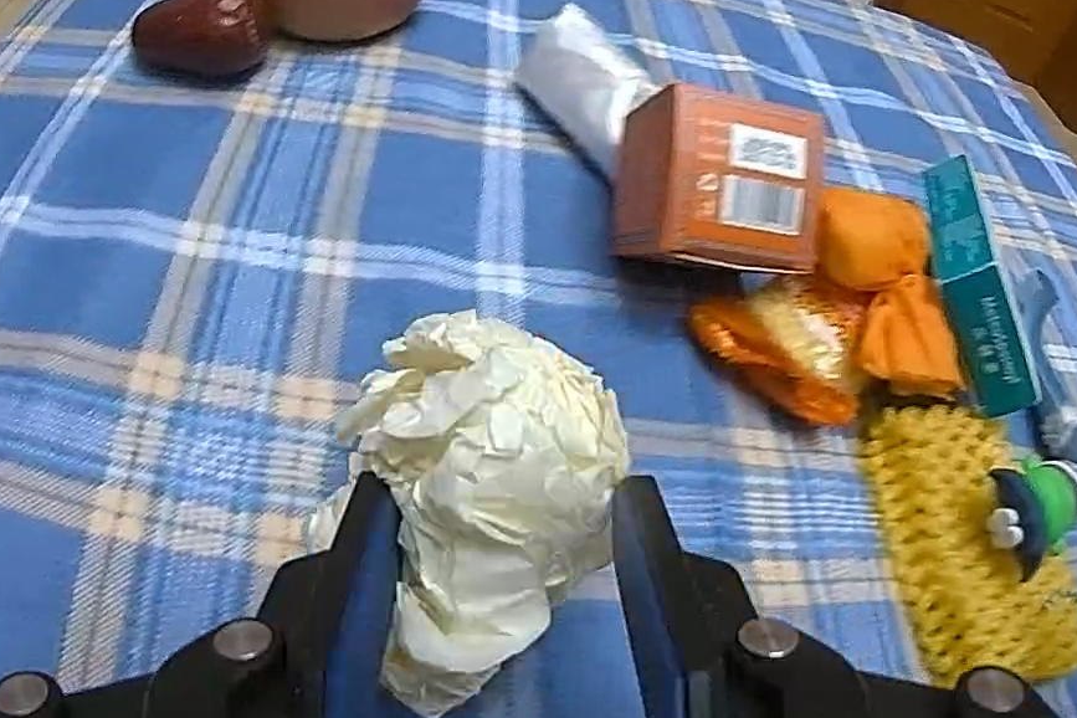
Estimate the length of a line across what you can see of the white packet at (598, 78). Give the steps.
Actual span ≈ 3.4 cm
Edges: (554, 123), (625, 52)
Span in the image = √((625 - 554)² + (123 - 52)²) = 100 px
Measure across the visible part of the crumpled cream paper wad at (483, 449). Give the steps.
Actual span ≈ 5.5 cm
Edges: (459, 312), (521, 654)
Span in the image = √((521 - 459)² + (654 - 312)²) = 348 px
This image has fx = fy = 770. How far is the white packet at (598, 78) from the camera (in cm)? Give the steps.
Depth = focal length × actual span / span in the image = 770 × 3.4 / 100 = 26.2 cm
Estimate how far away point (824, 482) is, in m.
0.184
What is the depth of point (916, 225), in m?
0.193
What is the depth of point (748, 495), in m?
0.177
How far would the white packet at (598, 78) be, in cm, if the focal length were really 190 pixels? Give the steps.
Depth = focal length × actual span / span in the image = 190 × 3.4 / 100 = 6.5 cm
